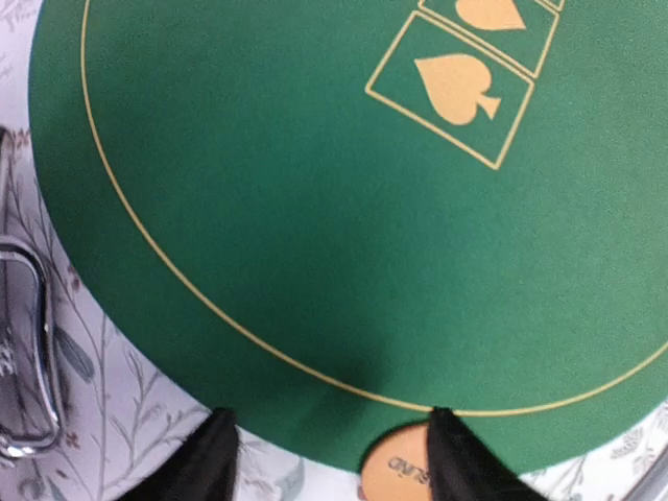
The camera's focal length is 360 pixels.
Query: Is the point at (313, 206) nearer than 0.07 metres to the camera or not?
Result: No.
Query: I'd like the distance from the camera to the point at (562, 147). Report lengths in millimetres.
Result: It's about 117 millimetres away.
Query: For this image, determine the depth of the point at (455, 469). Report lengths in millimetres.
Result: Around 64 millimetres.
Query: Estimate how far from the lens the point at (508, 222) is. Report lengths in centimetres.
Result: Its depth is about 11.8 centimetres.
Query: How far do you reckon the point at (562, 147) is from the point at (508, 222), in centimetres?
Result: Close to 4.1 centimetres.
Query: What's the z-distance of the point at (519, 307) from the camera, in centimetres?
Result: Roughly 12.0 centimetres from the viewpoint.
